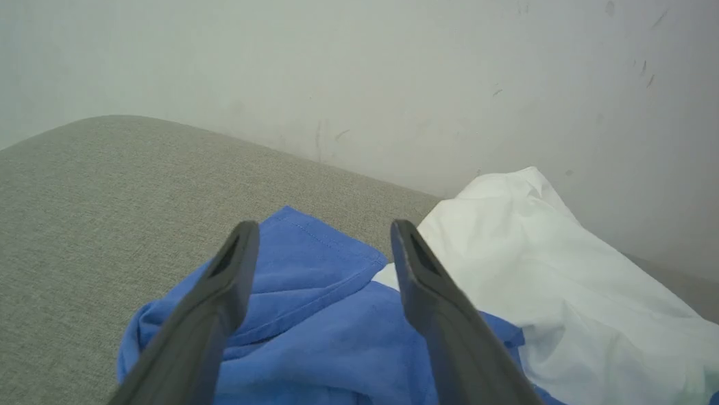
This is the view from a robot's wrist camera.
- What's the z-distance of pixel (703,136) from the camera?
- 47.7 cm.
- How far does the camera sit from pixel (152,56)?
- 51.7 cm.
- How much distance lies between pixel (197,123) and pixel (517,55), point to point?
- 51.2 cm.
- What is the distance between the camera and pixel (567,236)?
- 32.2 cm.
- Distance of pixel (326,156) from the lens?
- 57.3 cm.
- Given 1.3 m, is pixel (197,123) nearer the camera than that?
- Yes.
